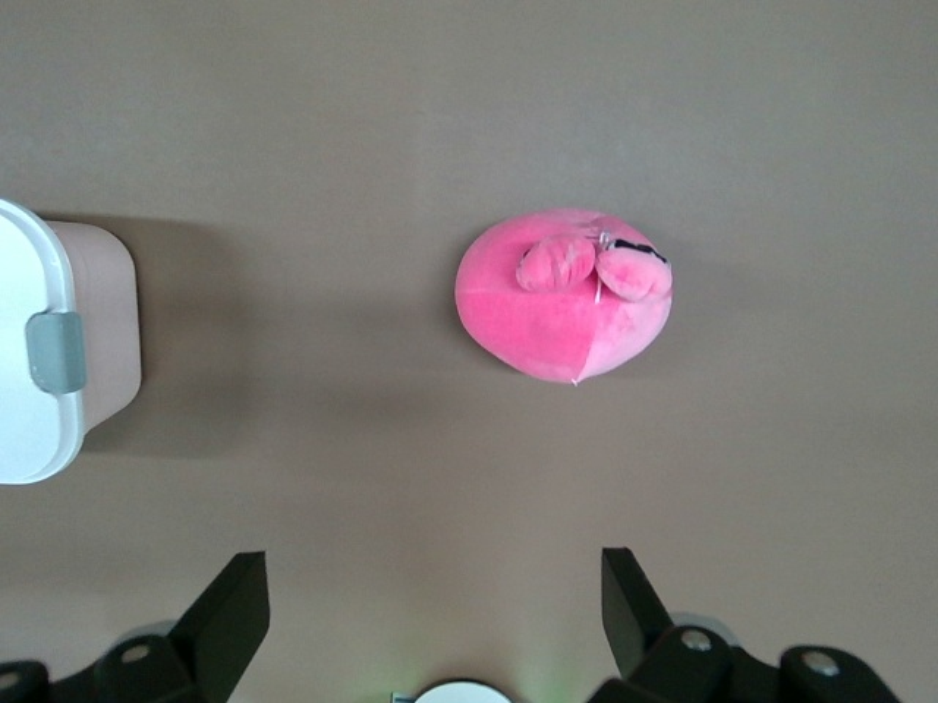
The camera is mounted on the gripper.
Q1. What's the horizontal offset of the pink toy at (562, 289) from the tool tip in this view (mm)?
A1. 77 millimeters right.

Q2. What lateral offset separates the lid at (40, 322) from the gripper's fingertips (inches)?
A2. 12.7 inches left.

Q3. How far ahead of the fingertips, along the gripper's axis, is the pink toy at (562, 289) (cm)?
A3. Approximately 25.3 centimeters.

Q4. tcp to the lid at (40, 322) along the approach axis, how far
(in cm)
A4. Approximately 28.3 centimeters.

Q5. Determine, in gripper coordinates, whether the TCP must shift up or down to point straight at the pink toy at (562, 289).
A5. Up.

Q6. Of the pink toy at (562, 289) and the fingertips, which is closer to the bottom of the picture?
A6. The fingertips.

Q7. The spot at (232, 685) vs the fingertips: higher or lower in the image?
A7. Lower.

